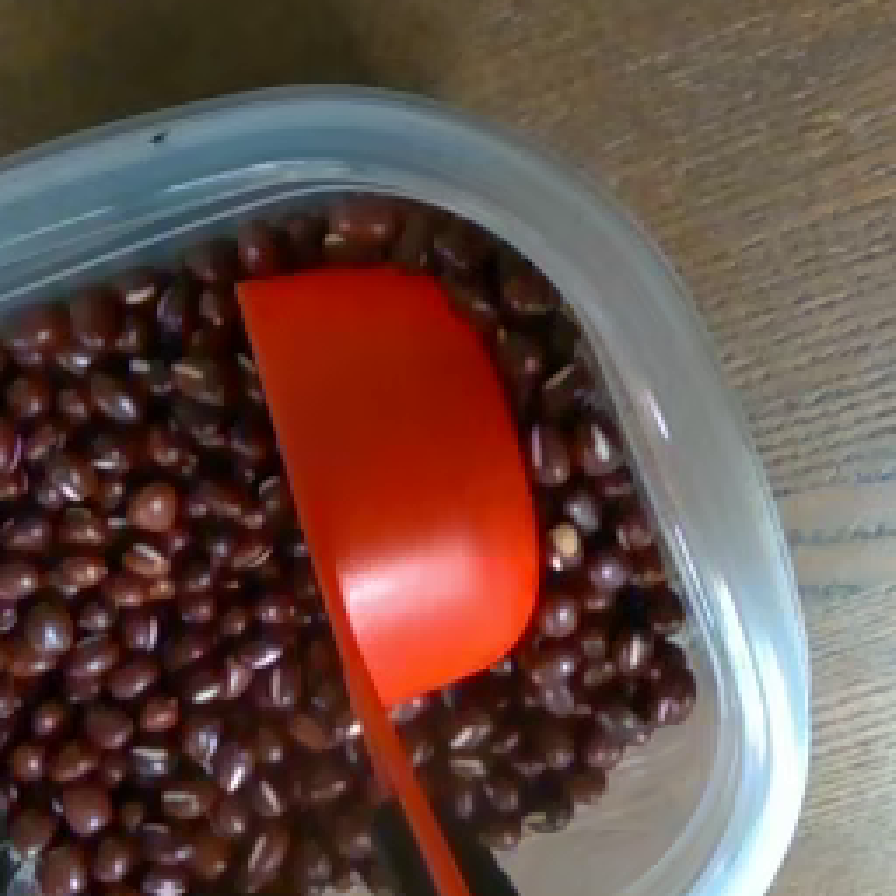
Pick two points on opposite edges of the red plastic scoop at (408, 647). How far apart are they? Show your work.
True size: about 2.4 cm
Opposite edges: (344, 666), (526, 615)
Size in the image = sqrt((526 - 344)^2 + (666 - 615)^2) = 189 px
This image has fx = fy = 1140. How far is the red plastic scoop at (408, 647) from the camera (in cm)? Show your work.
Distance = focal length * true size / size in the image = 1140 * 2.4 / 189 = 14.5 cm
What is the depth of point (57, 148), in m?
0.117
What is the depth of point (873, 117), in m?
0.185
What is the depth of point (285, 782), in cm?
16.1
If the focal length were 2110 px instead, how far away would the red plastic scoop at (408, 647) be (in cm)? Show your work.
Distance = focal length * true size / size in the image = 2110 * 2.4 / 189 = 26.8 cm
